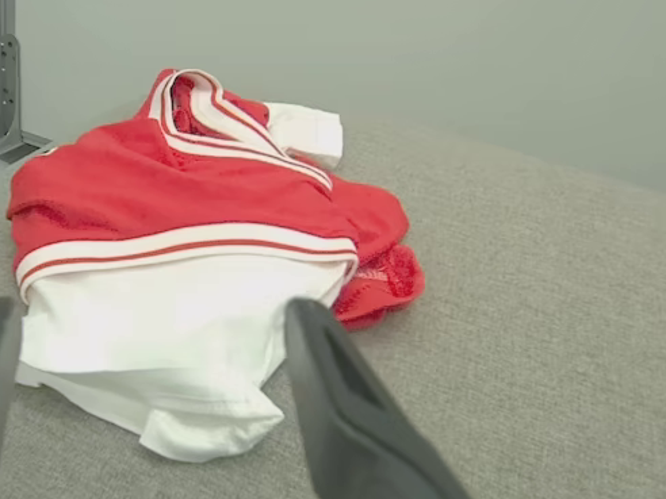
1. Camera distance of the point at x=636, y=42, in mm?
Maybe 743 mm.
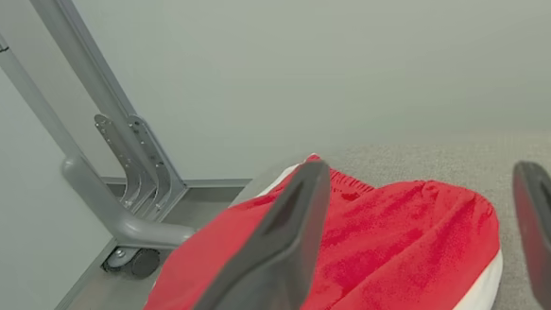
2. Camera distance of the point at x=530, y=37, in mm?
Maybe 499 mm.
